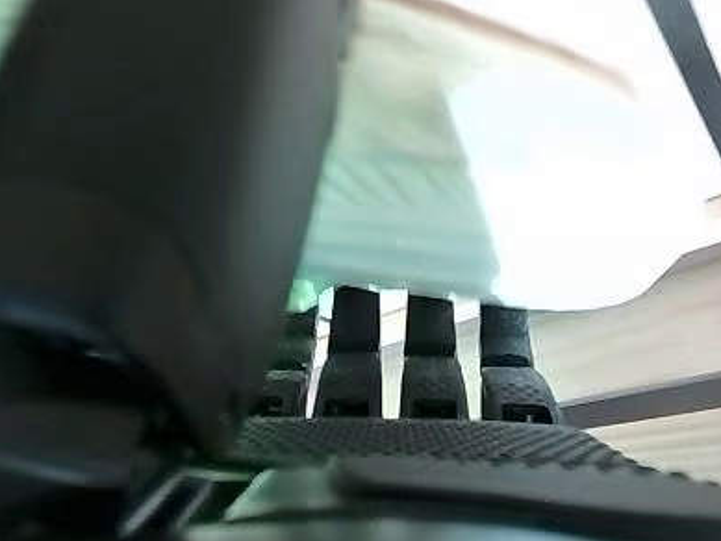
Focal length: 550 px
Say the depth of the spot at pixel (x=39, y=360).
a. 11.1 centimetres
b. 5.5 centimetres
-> b
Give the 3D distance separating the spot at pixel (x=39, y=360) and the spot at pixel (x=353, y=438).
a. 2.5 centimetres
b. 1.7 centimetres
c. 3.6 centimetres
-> c
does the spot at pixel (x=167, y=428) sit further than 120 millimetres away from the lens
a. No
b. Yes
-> a
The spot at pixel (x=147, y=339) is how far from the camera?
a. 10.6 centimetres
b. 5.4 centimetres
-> b
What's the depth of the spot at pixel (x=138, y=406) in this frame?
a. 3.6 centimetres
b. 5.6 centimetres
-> b
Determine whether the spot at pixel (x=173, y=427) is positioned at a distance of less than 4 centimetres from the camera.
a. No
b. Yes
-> a
